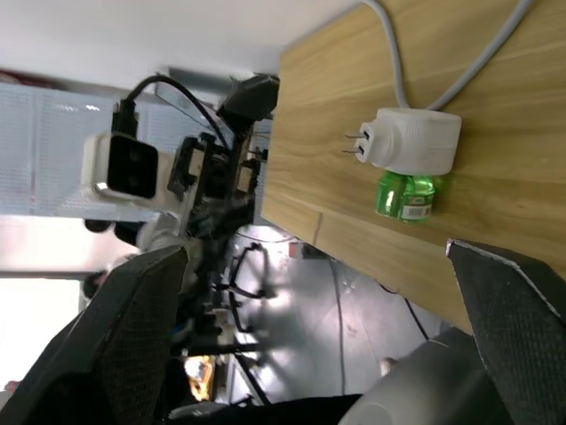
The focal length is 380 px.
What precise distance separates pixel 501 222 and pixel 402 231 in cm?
9.8

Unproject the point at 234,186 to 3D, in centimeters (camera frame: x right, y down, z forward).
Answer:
(-3.5, -1.9, 27.8)

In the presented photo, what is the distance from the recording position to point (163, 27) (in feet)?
1.999

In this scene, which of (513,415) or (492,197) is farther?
(492,197)

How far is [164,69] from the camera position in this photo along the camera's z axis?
96.8 centimetres

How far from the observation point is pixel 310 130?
0.526 meters

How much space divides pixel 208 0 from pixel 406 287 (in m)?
0.416

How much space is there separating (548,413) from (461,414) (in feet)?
1.153

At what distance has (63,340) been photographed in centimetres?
6.3

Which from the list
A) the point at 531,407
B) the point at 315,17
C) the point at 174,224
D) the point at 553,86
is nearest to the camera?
the point at 531,407

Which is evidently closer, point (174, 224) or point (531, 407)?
point (531, 407)

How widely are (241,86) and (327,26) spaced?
304mm

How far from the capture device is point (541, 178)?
8.71 inches

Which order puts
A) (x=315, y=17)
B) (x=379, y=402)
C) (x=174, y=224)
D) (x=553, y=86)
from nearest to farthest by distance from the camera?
(x=553, y=86)
(x=174, y=224)
(x=379, y=402)
(x=315, y=17)

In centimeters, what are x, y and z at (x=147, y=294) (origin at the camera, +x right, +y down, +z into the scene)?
(-2.7, 1.7, 7.7)

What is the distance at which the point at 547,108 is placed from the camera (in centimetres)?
22.1

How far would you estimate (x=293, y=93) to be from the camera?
0.589m

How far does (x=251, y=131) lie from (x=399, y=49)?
180 mm

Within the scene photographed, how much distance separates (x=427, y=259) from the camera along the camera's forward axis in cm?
30.5

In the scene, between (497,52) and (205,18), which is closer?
(497,52)

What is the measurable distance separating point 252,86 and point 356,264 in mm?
226

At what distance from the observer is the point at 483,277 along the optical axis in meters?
0.085

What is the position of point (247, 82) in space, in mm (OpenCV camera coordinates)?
(-23, -86, 253)
